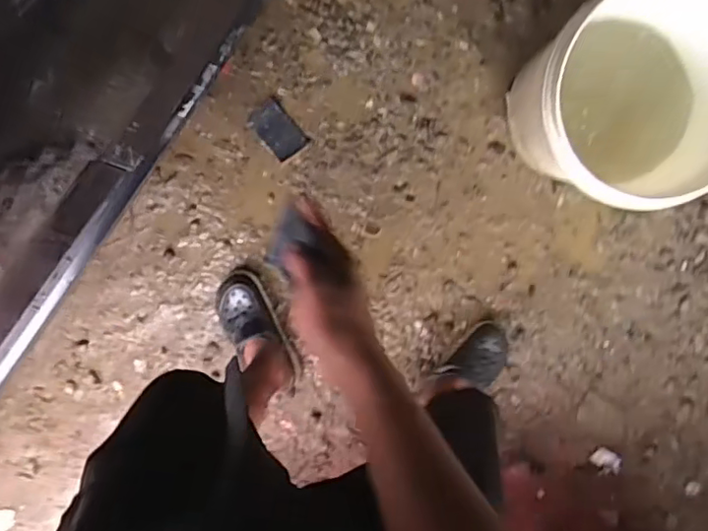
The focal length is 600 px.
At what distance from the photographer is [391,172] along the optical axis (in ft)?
3.808

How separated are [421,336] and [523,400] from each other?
0.251 m

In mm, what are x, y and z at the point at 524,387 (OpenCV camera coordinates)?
(350, 251, 1218)

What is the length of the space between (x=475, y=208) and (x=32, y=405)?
0.969 meters

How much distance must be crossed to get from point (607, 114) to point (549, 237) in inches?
10.79

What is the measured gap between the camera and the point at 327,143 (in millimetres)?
1147

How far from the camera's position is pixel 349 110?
114.6 centimetres

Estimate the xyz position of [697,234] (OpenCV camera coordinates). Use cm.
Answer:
(67.1, -5.9, 116.0)

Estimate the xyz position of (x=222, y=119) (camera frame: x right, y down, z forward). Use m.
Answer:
(-0.246, -0.272, 1.145)

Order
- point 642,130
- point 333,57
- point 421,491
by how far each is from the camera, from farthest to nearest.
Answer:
1. point 333,57
2. point 642,130
3. point 421,491

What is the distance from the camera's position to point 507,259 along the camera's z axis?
118.8cm

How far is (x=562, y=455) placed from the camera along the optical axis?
4.061 ft

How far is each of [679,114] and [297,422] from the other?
2.922ft

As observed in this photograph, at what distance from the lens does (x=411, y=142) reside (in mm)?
1151

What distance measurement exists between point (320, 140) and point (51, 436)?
81.2cm

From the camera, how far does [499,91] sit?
3.693ft

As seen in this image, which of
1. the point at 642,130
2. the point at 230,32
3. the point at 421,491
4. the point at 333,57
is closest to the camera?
the point at 421,491

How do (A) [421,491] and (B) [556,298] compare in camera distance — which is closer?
(A) [421,491]

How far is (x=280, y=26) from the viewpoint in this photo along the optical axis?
1.124 m

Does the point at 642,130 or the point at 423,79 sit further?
the point at 423,79

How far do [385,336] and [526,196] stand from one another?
0.389 metres

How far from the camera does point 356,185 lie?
1.164 metres

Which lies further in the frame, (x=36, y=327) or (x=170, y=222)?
(x=170, y=222)
